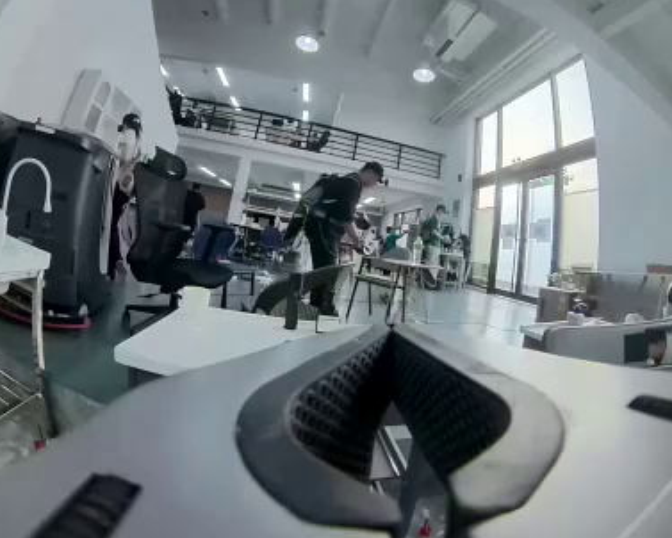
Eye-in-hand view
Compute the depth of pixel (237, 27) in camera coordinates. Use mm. 4911 mm
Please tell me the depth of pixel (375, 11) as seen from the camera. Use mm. 4055 mm
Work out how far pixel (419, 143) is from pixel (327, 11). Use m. 4.056 m
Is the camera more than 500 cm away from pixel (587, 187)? no
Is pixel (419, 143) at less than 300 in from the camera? yes
